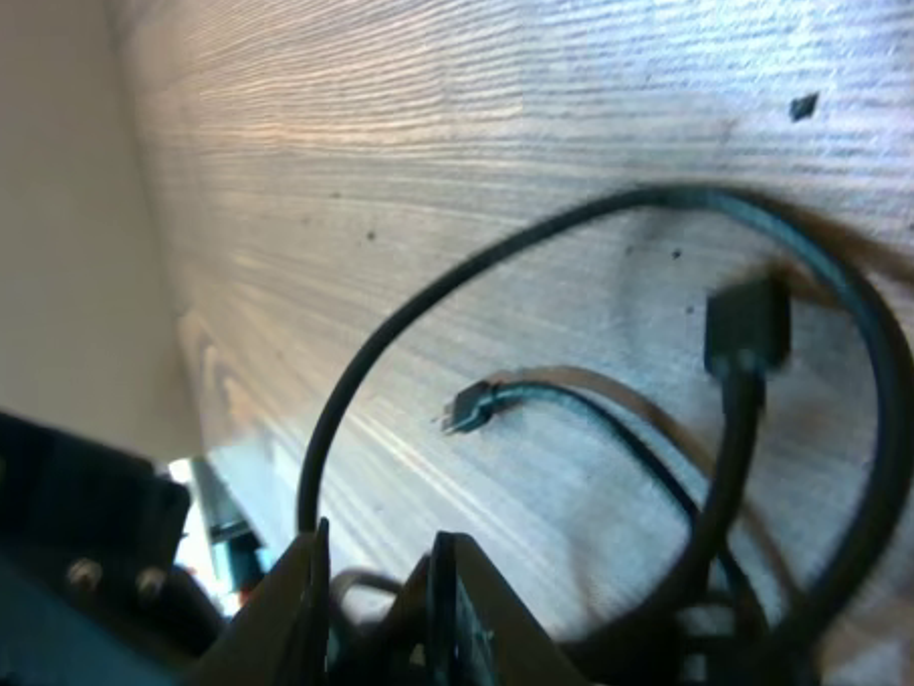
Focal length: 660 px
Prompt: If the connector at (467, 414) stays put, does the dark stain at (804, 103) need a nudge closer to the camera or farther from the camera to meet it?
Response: farther

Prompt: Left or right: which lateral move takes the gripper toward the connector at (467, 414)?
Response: right

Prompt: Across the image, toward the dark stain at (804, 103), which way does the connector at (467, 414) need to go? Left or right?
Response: right

